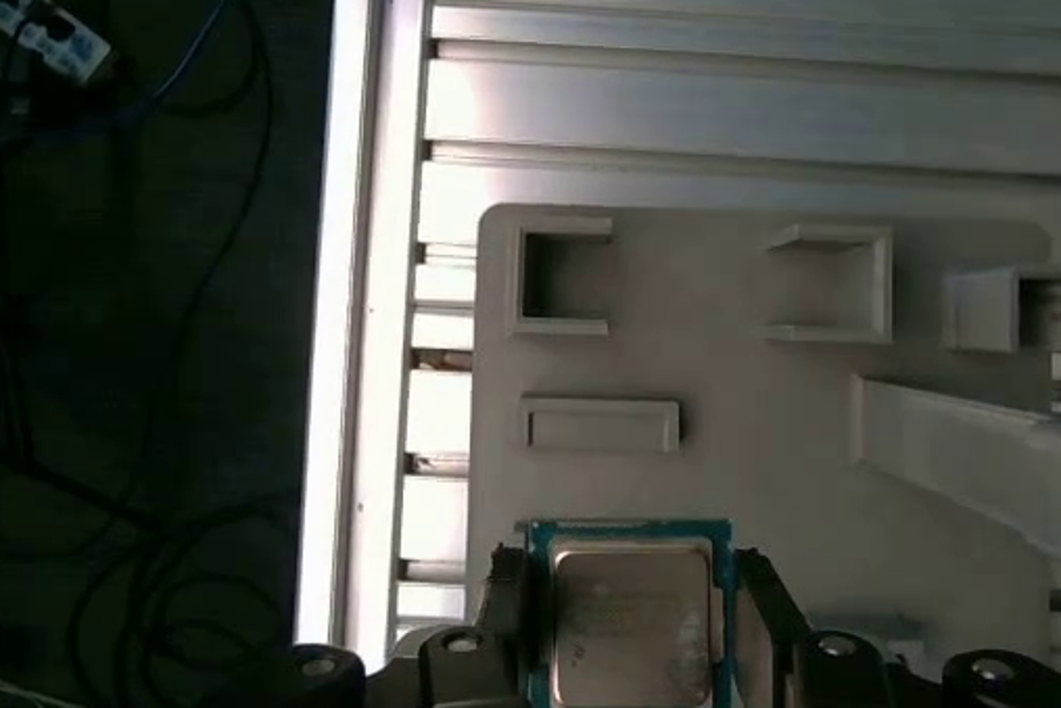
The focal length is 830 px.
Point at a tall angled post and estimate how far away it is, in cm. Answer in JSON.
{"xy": [1020, 468], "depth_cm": 18.7}
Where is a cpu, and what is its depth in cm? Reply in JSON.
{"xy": [631, 635], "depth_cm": 14.9}
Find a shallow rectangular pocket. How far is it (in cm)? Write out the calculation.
Location: (602, 425)
Endpoints: (522, 422), (679, 427)
Apparent span = √((679 - 522)² + (427 - 422)²) = 157 px
True span ≈ 5.6 cm
Distance = focal length × true span / apparent span = 830 × 5.6 / 157 = 29.6 cm
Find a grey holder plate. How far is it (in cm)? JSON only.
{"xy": [780, 385], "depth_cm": 30.9}
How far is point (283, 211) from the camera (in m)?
1.168
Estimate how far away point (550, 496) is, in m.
0.305
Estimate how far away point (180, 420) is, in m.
1.152
